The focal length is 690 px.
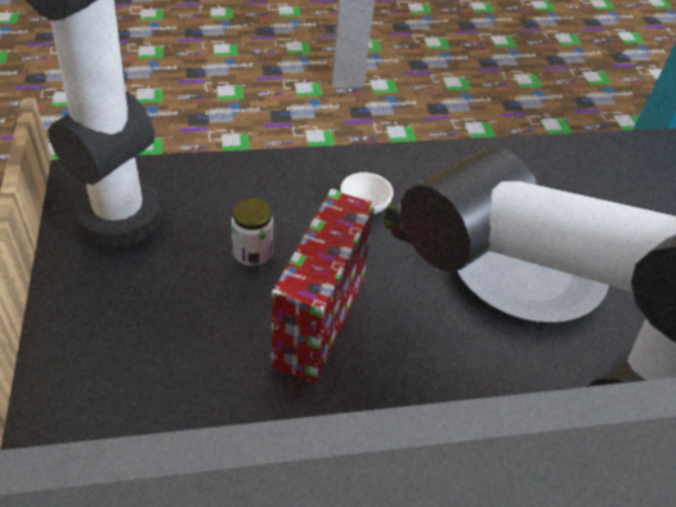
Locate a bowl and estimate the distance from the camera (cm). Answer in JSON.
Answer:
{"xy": [368, 189], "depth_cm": 120.5}

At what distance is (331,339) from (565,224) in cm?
38.1

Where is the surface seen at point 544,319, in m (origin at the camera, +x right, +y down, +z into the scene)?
(0.304, 0.098, 1.026)

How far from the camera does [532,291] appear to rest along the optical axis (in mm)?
1084

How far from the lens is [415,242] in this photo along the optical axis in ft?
2.648

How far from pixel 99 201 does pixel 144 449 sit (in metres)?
0.818

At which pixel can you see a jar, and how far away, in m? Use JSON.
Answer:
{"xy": [253, 232], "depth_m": 1.021}

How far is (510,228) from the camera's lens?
0.730 m

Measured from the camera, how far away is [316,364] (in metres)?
0.911

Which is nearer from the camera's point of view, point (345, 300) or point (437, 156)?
point (345, 300)

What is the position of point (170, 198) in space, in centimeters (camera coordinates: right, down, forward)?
(-28.6, -9.4, 116.7)

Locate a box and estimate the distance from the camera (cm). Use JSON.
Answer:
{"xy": [319, 285], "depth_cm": 84.7}

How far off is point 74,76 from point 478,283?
65.3cm

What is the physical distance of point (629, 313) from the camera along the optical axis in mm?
1075

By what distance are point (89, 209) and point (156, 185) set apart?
0.136 metres

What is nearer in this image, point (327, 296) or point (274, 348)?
point (327, 296)

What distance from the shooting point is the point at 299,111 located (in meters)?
2.454

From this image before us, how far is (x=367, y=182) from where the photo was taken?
3.945ft

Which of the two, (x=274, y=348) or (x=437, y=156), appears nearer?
(x=274, y=348)

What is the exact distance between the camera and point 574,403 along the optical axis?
0.331m
